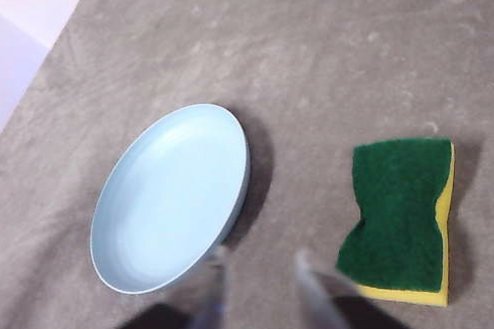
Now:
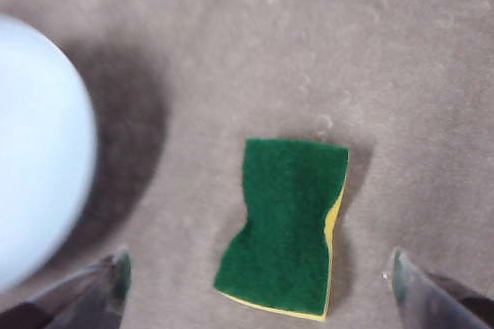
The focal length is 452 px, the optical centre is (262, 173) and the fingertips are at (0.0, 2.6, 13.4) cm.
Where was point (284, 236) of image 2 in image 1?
[394, 223]
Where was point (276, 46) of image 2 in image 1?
[378, 74]
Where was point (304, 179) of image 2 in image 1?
[409, 171]
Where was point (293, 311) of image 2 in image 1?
[409, 290]
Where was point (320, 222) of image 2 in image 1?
[430, 209]
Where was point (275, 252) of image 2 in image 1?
[387, 238]
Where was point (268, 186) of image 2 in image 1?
[375, 182]
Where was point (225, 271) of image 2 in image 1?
[343, 260]
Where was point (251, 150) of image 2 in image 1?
[358, 155]
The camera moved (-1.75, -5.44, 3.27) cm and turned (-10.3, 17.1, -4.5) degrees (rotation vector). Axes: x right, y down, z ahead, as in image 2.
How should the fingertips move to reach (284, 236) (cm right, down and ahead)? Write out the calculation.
Same point in image 1: (394, 223)
Lens distortion: small
Corrected for the turn = (394, 223) rotated by (10.3, -17.1, 4.5) degrees = (254, 145)
Disparity in y = 145 - 236 = -91 px
Pixels from centre = 145 - 173 = -28 px
Depth = (focal length · move down - pixels from centre · move ahead) / disparity = (452 · (-5.44) - (-28) · 3.27) / (-91) = (-2458.88 - (-91.56)) / (-91) = -2367.32 / (-91) = 26.0 cm
Right of the camera = (x - centre x) · depth / focal length = (284 - 262) · 26.0 / 452 = 1.3 cm
Down from the camera = (y - centre y) · depth / focal length = (236 - 173) · 26.0 / 452 = 3.6 cm
From the fingertips = (right, down, depth) - fingertips = (1.3, 3.6, 26.0) - (0.0, 2.6, 13.4) = (1.3, 1.0, 12.6) cm
Would the fingertips close on that exact spot? no
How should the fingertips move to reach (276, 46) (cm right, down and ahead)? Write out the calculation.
Same point in image 1: (378, 74)
Lens distortion: small
Corrected for the turn = (378, 74) rotated by (10.3, -17.1, 4.5) degrees = (254, -7)
Disparity in y = -7 - 46 = -53 px
Pixels from centre = -7 - 173 = -180 px
Depth = (focal length · move down - pixels from centre · move ahead) / disparity = (452 · (-5.44) - (-180) · 3.27) / (-53) = (-2458.88 - (-588.6)) / (-53) = -1870.28 / (-53) = 35.3 cm
Right of the camera = (x - centre x) · depth / focal length = (276 - 262) · 35.3 / 452 = 1.1 cm
Down from the camera = (y - centre y) · depth / focal length = (46 - 173) · 35.3 / 452 = -9.9 cm
From the fingertips = (right, down, depth) - fingertips = (1.1, -9.9, 35.3) - (0.0, 2.6, 13.4) = (1.1, -12.5, 21.9) cm
Would the fingertips close on that exact spot? no
